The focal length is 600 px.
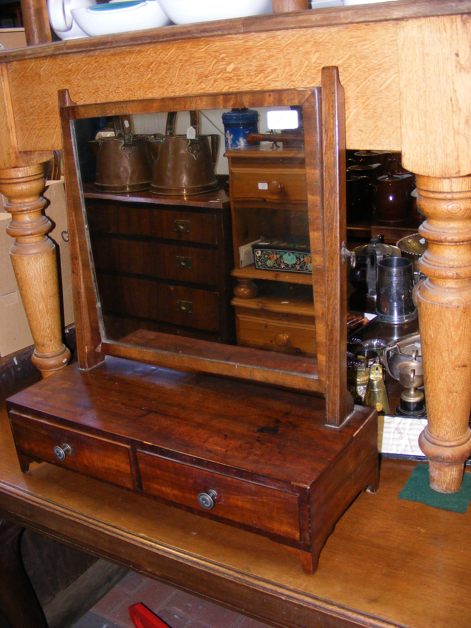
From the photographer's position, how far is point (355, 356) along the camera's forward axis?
1187mm

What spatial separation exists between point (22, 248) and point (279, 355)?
0.59 metres

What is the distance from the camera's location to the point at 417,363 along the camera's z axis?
1.24m

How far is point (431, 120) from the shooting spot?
2.39ft

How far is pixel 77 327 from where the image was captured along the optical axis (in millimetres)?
1144

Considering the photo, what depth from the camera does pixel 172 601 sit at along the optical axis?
159 centimetres

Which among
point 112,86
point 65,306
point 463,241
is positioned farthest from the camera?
point 65,306

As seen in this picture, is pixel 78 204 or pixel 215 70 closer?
pixel 215 70

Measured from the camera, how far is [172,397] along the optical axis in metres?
1.03

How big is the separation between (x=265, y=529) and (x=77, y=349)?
0.51 metres

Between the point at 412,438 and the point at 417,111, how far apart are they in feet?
1.96

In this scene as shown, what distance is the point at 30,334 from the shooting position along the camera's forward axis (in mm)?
1525

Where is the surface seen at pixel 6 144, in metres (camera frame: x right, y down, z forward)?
(-0.43, -0.32, 1.13)

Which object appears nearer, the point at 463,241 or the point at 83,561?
the point at 463,241

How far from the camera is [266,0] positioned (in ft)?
2.80

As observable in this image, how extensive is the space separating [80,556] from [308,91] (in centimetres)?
129

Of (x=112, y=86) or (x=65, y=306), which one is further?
(x=65, y=306)

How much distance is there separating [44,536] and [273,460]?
2.76ft

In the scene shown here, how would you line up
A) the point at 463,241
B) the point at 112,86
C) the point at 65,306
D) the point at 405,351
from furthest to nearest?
the point at 65,306 → the point at 405,351 → the point at 112,86 → the point at 463,241

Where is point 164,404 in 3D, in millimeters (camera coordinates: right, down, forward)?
(-118, 153, 1011)

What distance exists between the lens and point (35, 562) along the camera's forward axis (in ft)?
4.67

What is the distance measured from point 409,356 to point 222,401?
1.53 ft

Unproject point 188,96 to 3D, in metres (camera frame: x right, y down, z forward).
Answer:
(-0.07, -0.32, 0.89)
